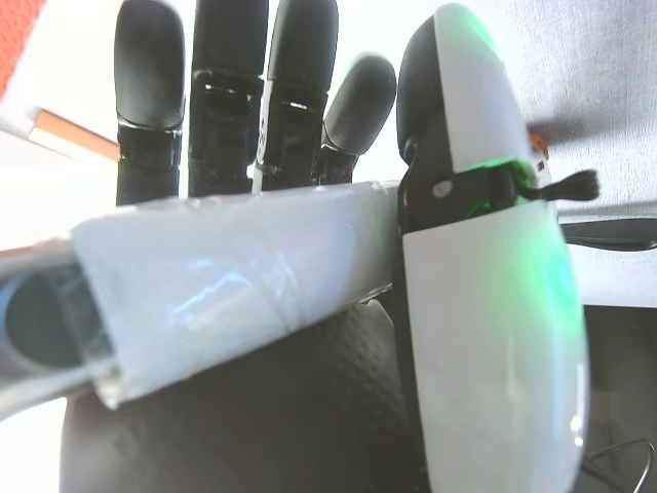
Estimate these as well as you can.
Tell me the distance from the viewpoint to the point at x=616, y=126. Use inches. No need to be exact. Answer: The point at x=616, y=126 sits about 6 in away.
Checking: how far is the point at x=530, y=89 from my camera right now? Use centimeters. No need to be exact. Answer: Roughly 15 cm from the viewpoint.
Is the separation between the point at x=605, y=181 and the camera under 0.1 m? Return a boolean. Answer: False
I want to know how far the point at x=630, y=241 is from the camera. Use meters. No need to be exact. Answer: Approximately 0.21 m.
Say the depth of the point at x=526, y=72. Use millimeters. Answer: Depth: 139 mm.
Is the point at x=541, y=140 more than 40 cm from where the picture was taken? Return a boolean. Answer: False
